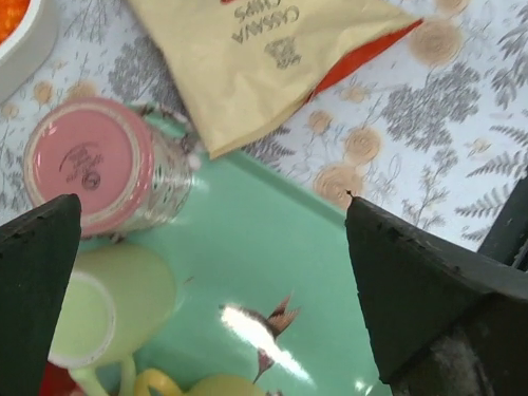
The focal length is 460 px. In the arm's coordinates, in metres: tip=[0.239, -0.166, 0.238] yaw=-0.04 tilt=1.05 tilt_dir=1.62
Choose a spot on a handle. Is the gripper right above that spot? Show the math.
Handle: at (147, 377)
Where the gripper would land: (256, 217)
Error right in the image: about -0.082 m
Error up in the image: about -0.120 m
Image right, in the arm's axes = (cos(yaw), sin(yaw)) = (cos(-0.04), sin(-0.04)) = (0.999, -0.040)
Image up, in the arm's axes = (-sin(yaw), cos(yaw)) = (0.040, 0.999)
Move = error right * image right + error up * image up = -0.082 * (0.999, -0.040) + (-0.120) * (0.040, 0.999) = (-0.087, -0.117) m
New position = tip + move = (0.239, -0.166) + (-0.087, -0.117) = (0.152, -0.283) m
Distance to move = sqrt((-0.087)^2 + (-0.117)^2) = 0.146 m
Lined up (within 0.02 m)? 0.146 >= 0.02, so no
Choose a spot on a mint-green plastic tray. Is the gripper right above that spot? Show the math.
Mint-green plastic tray: at (252, 243)
Where the gripper would land: (256, 217)
Error right in the image: about -0.003 m
Error up in the image: about -0.020 m
Image right, in the arm's axes = (cos(yaw), sin(yaw)) = (cos(-0.04), sin(-0.04)) = (0.999, -0.040)
Image up, in the arm's axes = (-sin(yaw), cos(yaw)) = (0.040, 0.999)
Move = error right * image right + error up * image up = -0.003 * (0.999, -0.040) + (-0.020) * (0.040, 0.999) = (-0.004, -0.020) m
New position = tip + move = (0.239, -0.166) + (-0.004, -0.020) = (0.235, -0.186) m
Distance to move = sqrt((-0.004)^2 + (-0.020)^2) = 0.02040 m
Lined up (within 0.02 m)? 0.02040 >= 0.02, so no
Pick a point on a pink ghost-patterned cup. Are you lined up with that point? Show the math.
Pink ghost-patterned cup: at (100, 157)
Where the gripper would land: (256, 217)
Error right in the image: about -0.086 m
Error up in the image: about 0.034 m
Image right, in the arm's axes = (cos(yaw), sin(yaw)) = (cos(-0.04), sin(-0.04)) = (0.999, -0.040)
Image up, in the arm's axes = (-sin(yaw), cos(yaw)) = (0.040, 0.999)
Move = error right * image right + error up * image up = -0.086 * (0.999, -0.040) + 0.034 * (0.040, 0.999) = (-0.085, 0.037) m
New position = tip + move = (0.239, -0.166) + (-0.085, 0.037) = (0.154, -0.129) m
Distance to move = sqrt((-0.085)^2 + 0.037^2) = 0.093 m
Lined up (within 0.02 m)? 0.093 >= 0.02, so no
